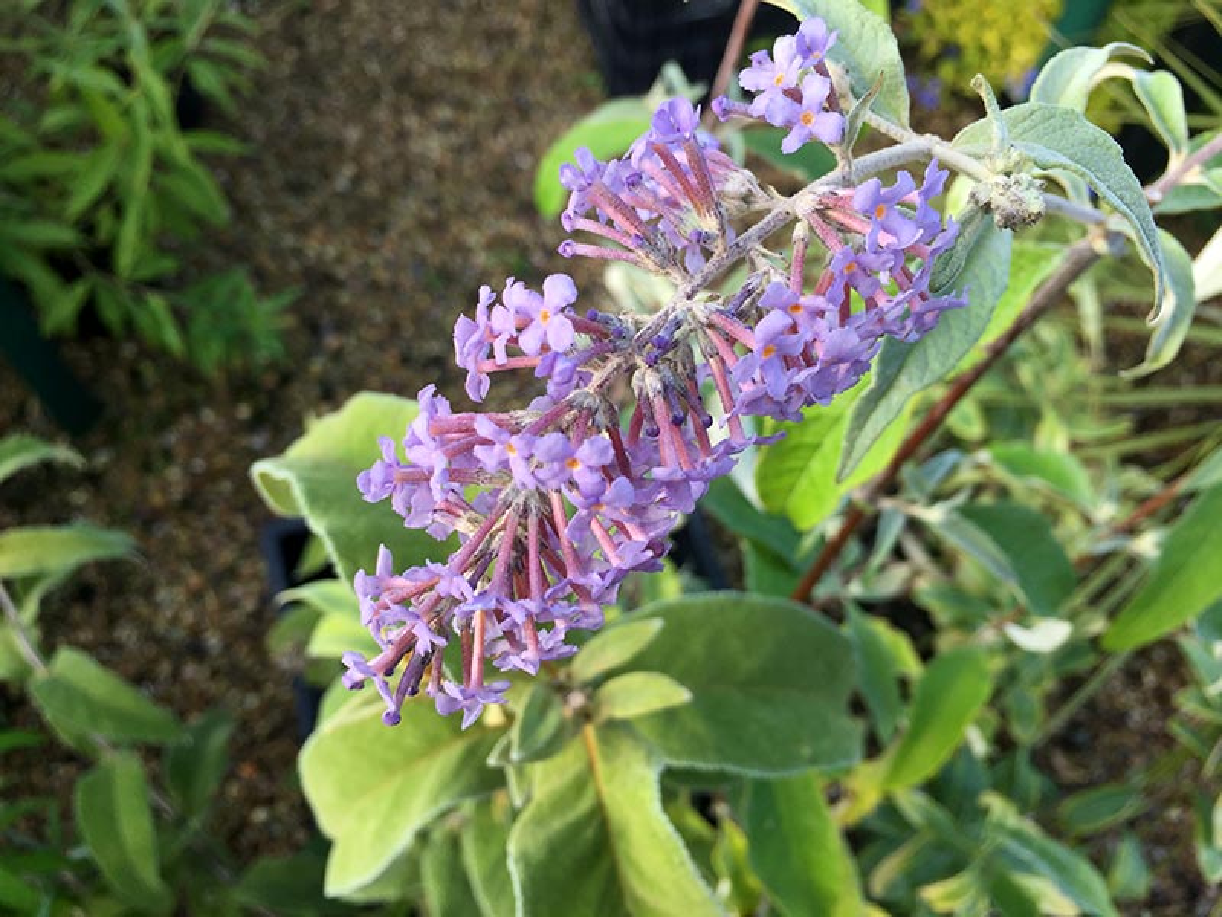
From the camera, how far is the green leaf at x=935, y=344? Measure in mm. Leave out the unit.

273

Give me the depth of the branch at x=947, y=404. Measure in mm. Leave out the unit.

364

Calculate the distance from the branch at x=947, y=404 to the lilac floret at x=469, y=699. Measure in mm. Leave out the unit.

142

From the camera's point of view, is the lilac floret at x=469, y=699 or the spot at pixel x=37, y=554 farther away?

spot at pixel x=37, y=554

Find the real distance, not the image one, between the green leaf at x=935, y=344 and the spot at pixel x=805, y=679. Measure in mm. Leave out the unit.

125

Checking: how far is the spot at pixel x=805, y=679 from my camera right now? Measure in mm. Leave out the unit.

378

